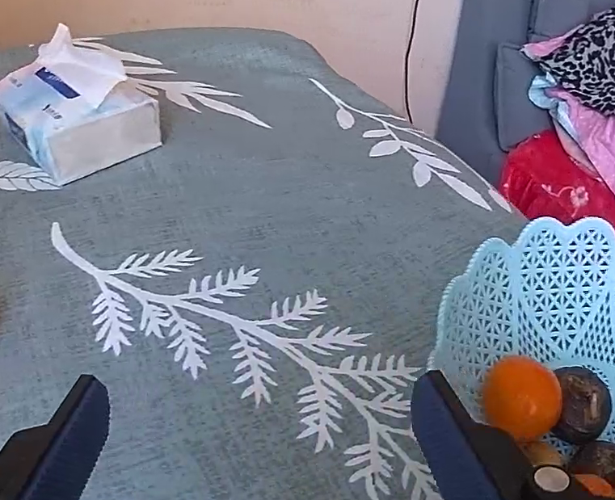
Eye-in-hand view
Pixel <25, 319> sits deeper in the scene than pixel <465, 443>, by 14.2 cm.
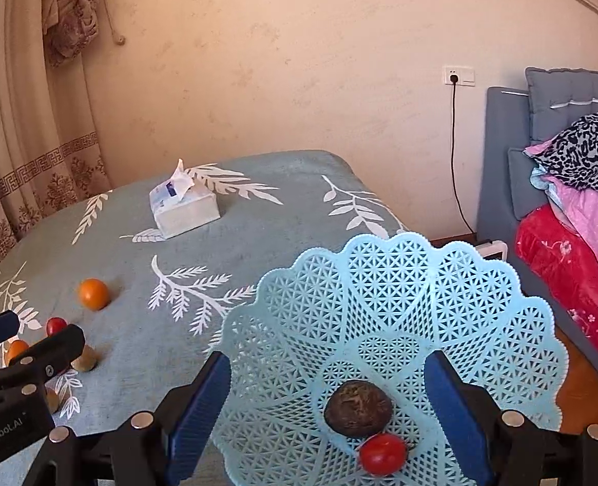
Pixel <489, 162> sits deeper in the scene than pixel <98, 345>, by 103.0 cm.
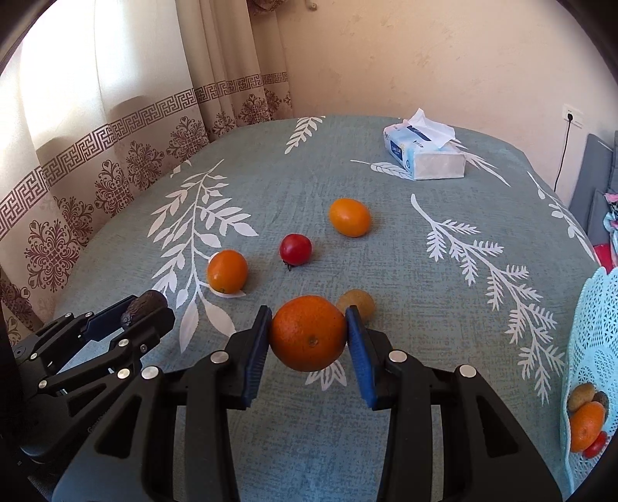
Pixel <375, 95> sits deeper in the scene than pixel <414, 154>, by 59.8 cm.
